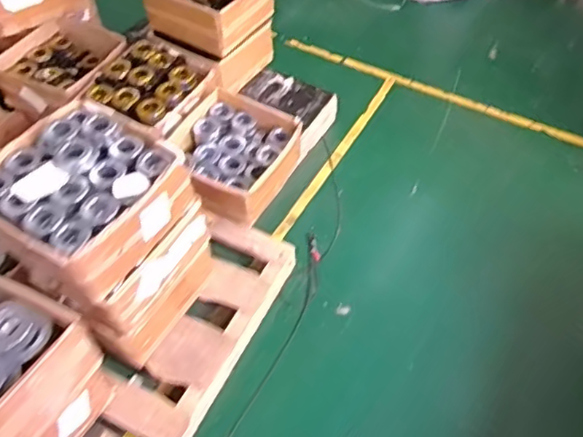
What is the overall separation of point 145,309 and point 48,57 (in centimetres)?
111.8

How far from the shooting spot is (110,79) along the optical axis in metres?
1.825

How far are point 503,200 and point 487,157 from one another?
0.631ft

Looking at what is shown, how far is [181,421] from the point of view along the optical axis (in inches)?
57.66

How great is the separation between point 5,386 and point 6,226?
0.287m

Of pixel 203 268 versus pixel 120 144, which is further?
pixel 203 268

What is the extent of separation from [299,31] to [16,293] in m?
1.614

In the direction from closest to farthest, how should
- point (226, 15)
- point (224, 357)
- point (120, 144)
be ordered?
1. point (120, 144)
2. point (224, 357)
3. point (226, 15)

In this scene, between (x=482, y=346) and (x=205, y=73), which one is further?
(x=205, y=73)

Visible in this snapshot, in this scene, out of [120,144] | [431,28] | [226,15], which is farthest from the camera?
[431,28]

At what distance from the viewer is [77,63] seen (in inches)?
81.00

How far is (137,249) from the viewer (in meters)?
1.255

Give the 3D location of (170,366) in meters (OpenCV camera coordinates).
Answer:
(-0.287, 0.356, 1.538)

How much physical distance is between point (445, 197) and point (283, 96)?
66.8 cm

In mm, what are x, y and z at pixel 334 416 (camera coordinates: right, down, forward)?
(123, 492, 1532)

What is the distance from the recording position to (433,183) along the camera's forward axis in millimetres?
1916

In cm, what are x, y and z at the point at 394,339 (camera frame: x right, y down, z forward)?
(29.7, 33.0, 162.3)

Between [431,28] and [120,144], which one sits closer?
[120,144]

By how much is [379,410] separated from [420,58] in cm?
145.2

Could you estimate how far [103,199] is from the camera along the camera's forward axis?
1199 mm

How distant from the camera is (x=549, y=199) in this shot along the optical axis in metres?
1.879

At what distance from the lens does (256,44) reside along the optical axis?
77.07 inches

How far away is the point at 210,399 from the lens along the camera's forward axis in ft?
5.036
